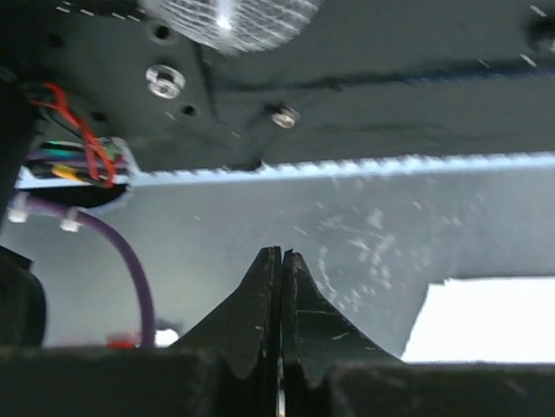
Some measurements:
Which is closer to the camera if you compare the spot at x=98, y=238 and the spot at x=370, y=286?

The spot at x=98, y=238.

Which one's nearer, the spot at x=410, y=236 or the spot at x=22, y=8?

The spot at x=22, y=8.

Camera distance of the spot at x=324, y=22? In centimetres, please.

18.0 cm.

How far away from the viewer does the spot at x=153, y=106 sit? In centimetres, please.

20.6 cm.

Where along the depth axis is the spot at x=377, y=30, counting from the camera? In centimetres, please.

18.3 cm.

What is the Euclidean distance between the spot at x=98, y=238 and the spot at x=324, y=22? In centimetres, please.

20.9 cm.

